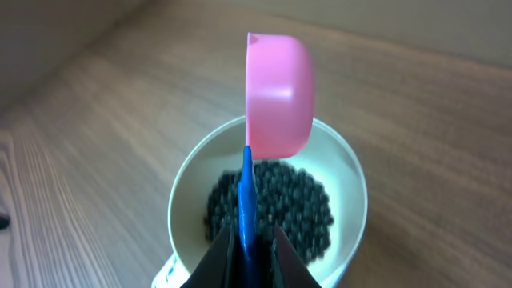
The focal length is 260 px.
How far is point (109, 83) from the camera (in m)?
0.578
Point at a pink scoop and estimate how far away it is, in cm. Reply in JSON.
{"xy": [280, 80], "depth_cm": 13.0}
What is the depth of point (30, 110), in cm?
62.3
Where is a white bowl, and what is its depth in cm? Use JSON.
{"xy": [328, 159], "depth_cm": 24.6}
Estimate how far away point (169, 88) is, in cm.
50.2
